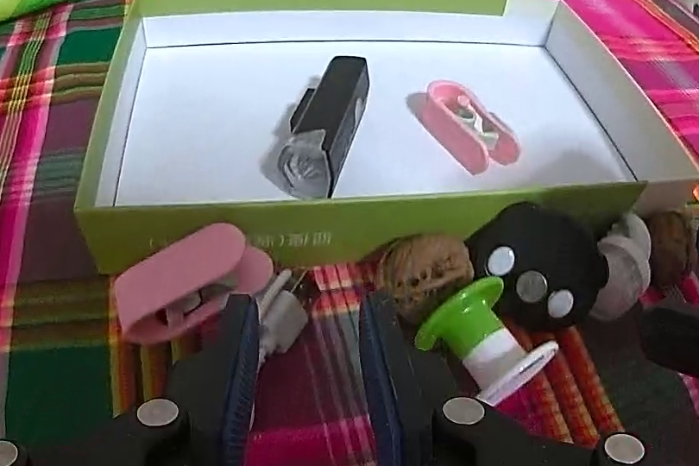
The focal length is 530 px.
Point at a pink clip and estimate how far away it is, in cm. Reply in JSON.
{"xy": [179, 288], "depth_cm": 14.9}
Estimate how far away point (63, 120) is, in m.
0.23
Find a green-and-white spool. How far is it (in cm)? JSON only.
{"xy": [481, 331], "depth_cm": 14.4}
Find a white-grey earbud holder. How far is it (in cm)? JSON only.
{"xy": [627, 271], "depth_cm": 16.0}
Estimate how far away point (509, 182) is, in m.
0.22
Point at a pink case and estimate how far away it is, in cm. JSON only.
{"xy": [472, 129], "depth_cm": 22.2}
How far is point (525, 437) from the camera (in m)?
0.07
